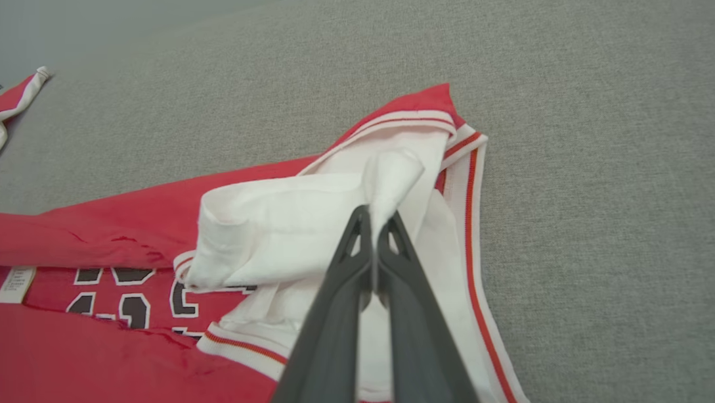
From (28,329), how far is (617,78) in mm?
448

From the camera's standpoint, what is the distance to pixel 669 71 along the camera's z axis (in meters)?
0.195

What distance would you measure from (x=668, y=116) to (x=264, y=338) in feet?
0.881

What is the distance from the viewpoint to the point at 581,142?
0.190 meters

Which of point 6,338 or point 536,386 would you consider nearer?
point 536,386

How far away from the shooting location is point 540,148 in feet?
0.639

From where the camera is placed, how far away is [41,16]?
708mm

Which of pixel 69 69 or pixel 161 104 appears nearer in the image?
pixel 161 104

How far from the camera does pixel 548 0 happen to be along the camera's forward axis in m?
0.246

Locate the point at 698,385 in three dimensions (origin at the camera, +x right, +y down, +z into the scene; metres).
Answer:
(0.153, 0.083, 0.138)

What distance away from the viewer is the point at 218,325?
0.624 feet

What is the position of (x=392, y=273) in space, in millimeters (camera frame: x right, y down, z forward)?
(8, 17, 78)

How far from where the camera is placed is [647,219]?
6.52 inches

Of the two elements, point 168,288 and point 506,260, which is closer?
point 506,260

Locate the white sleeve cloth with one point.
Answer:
(389, 183)

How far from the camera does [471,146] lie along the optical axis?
0.666ft

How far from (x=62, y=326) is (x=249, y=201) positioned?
0.204 metres

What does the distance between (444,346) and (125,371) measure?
22.3 cm
